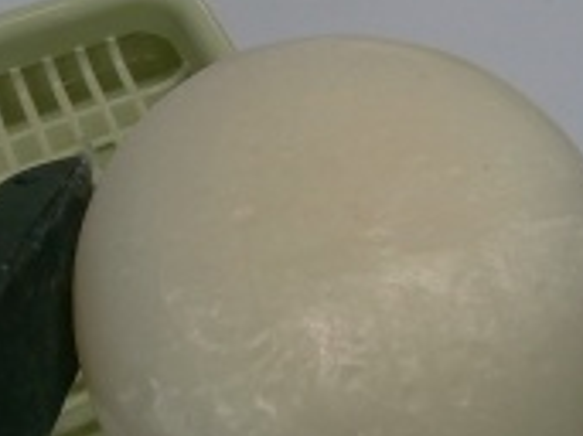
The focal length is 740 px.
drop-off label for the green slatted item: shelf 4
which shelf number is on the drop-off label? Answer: The label says shelf 4.
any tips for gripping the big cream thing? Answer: Grip it gently and evenly on opposite sides, since its smooth curved surface could slip.
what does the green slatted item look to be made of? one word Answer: Plastic
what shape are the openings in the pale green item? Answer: They're narrow slots separated by thin bars.
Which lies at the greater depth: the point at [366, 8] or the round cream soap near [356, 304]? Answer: point at [366, 8]
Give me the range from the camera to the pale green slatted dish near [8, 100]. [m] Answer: 0.189
